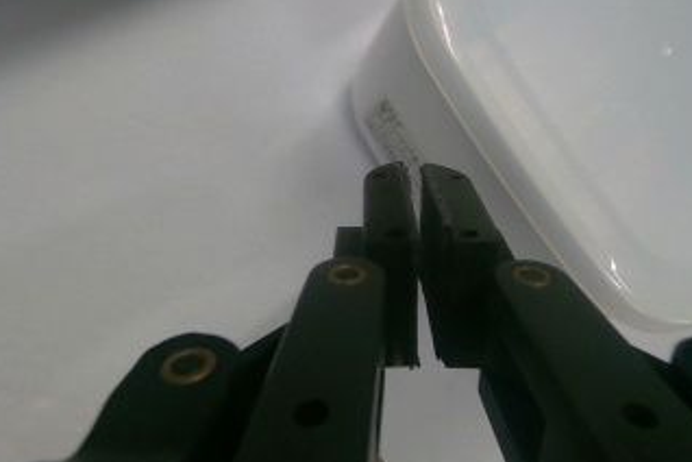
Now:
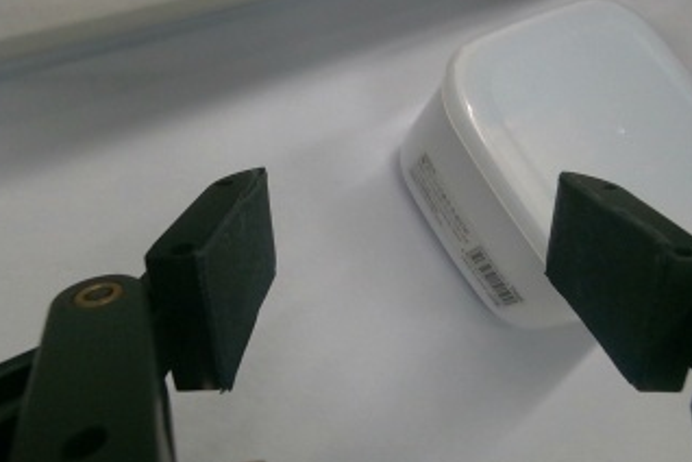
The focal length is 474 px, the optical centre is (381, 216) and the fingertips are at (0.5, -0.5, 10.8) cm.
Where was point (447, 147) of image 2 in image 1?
[413, 86]
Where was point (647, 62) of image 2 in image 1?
out of view
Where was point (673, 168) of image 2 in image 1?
out of view
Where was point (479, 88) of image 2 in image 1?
out of view
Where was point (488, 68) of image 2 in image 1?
out of view
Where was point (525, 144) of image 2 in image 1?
[521, 67]
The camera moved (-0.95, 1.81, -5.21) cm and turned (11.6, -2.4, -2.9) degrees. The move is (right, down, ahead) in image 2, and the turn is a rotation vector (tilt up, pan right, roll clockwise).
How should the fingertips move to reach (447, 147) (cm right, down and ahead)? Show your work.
Match in image 1: (413, 86)
Lens distortion: small
With the camera's turn undone = (413, 86) rotated by (-11.6, 2.4, 2.9) degrees = (436, 187)
Disparity in y = 187 - 147 = 40 px
Pixels from centre = 187 - 216 = -29 px
Depth = (focal length * move down - pixels from centre * move ahead) / disparity = (474 * 1.81 - (-29) * (-5.21)) / 40 = (857.94 - 151.09) / 40 = 706.85 / 40 = 17.7 cm
Right of the camera = (x - centre x) * depth / focal length = (447 - 381) * 17.7 / 474 = 2.5 cm
Down from the camera = (y - centre y) * depth / focal length = (147 - 216) * 17.7 / 474 = -2.6 cm
From the fingertips = (right, down, depth) - fingertips = (2.5, -2.6, 17.7) - (0.5, -0.5, 10.8) = (2.0, -2.1, 6.9) cm
If I closed now, would that point be between the fingertips? no
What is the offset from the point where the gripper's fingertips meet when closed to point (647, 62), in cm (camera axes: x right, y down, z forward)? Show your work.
Match in image 1: out of view, so can't triangulate
Estimated depth: about 20.1 cm
Right of the camera = (x - centre x) * depth / focal length = (647 - 381) * 20.1 / 474 = 11.3 cm
Down from the camera = (y - centre y) * depth / focal length = (62 - 216) * 20.1 / 474 = -6.5 cm
From the fingertips = (right, down, depth) - fingertips = (11.3, -6.5, 20.1) - (0.5, -0.5, 10.8) = (10.8, -6.0, 9.3) cm
If I closed now, would that point be between the fingertips? no
